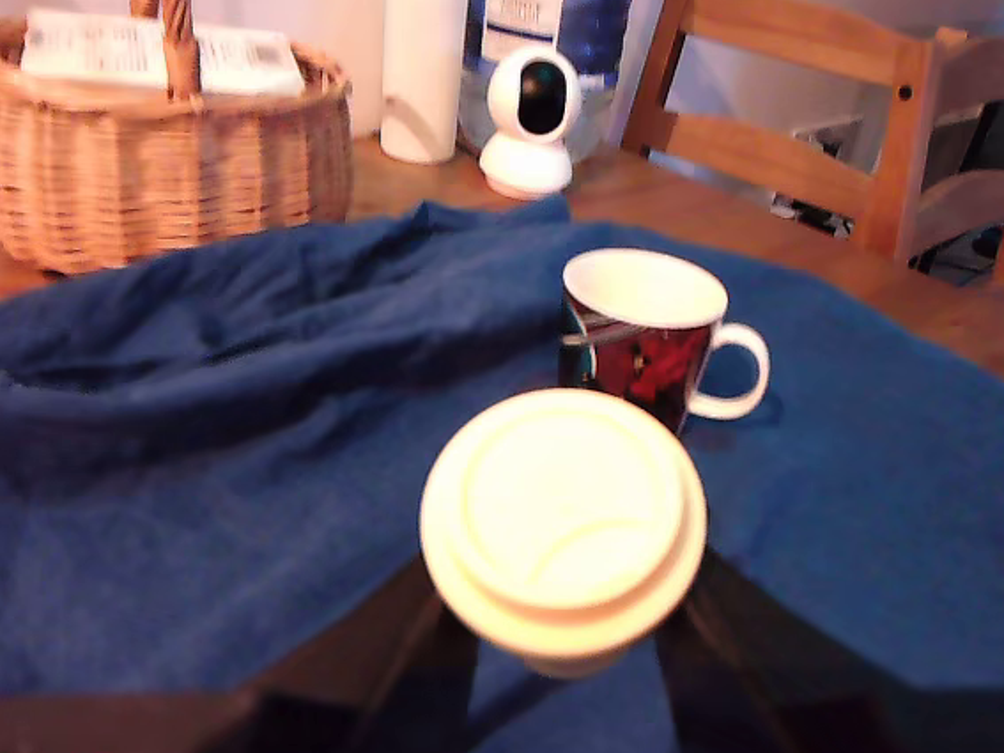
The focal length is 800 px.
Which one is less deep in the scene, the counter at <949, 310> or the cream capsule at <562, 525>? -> The cream capsule, I think.
